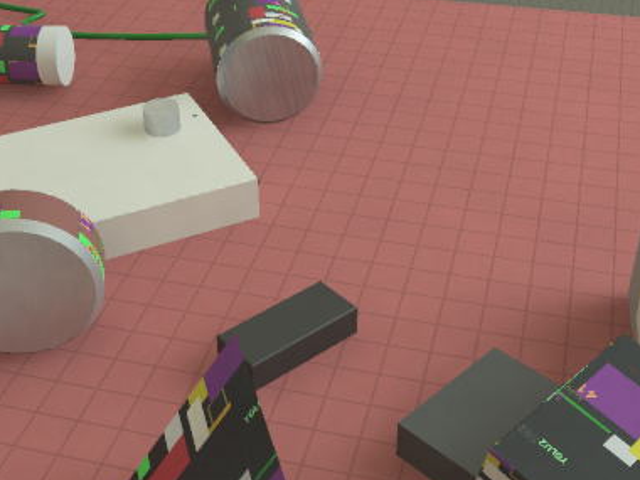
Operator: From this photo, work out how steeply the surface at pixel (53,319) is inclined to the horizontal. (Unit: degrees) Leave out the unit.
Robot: 90
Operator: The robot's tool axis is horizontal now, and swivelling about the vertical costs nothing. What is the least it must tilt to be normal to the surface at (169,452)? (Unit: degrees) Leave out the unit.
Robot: 35
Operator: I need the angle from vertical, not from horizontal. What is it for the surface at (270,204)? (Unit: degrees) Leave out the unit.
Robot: 90
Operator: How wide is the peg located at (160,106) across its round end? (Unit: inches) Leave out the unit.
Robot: 0.9
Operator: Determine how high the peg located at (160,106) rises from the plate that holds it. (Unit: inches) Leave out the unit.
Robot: 0.6
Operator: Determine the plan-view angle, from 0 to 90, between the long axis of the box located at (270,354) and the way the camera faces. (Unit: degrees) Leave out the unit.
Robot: 50
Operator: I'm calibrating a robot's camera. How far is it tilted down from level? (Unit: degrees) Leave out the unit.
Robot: 36
